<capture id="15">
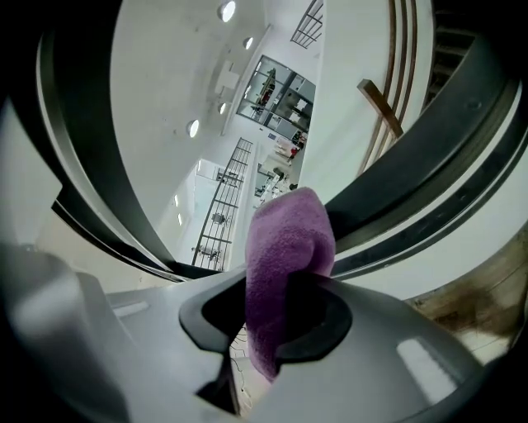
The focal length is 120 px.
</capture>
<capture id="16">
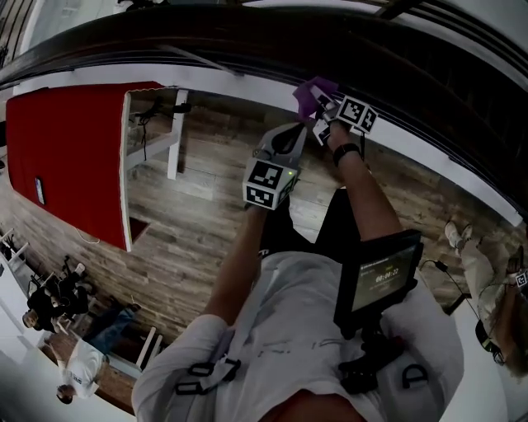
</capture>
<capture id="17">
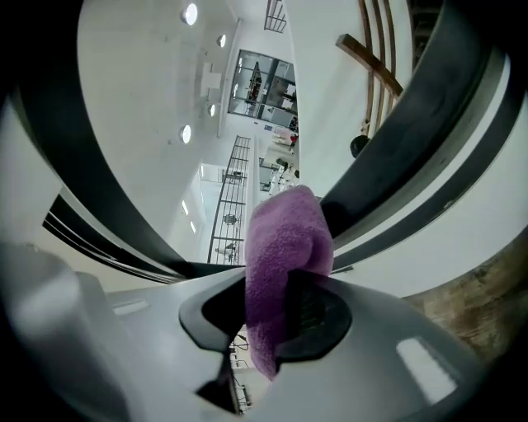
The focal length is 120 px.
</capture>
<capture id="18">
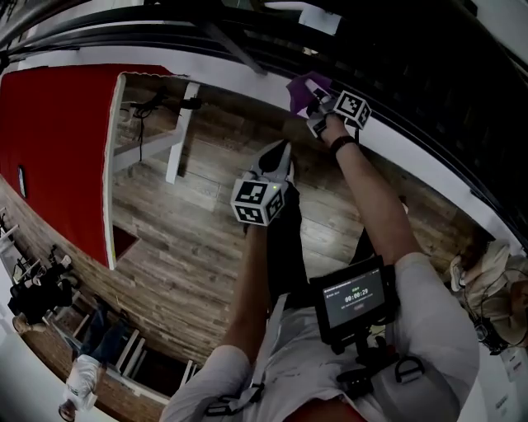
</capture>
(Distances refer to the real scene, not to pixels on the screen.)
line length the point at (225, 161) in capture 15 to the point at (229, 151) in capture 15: 0.9 metres
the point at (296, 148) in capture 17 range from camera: 7.0 metres
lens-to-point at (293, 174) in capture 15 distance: 7.1 metres
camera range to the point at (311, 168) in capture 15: 1.8 metres
